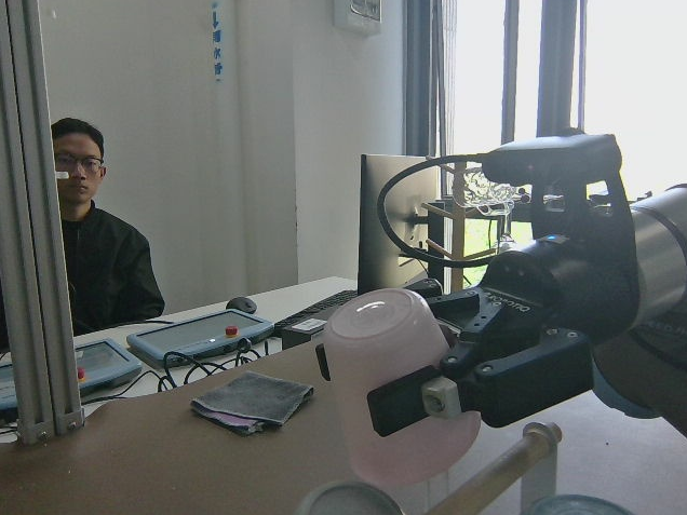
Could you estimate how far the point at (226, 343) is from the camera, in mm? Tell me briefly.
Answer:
From where the picture was taken, the point at (226, 343) is about 1148 mm away.
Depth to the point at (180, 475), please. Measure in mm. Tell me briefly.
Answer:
Seen from the camera, the point at (180, 475) lies at a depth of 526 mm.
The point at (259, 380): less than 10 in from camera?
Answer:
nope
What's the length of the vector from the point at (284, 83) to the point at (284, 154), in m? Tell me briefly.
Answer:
The straight-line distance between the point at (284, 83) and the point at (284, 154) is 0.344 m.
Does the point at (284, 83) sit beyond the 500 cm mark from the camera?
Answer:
nope
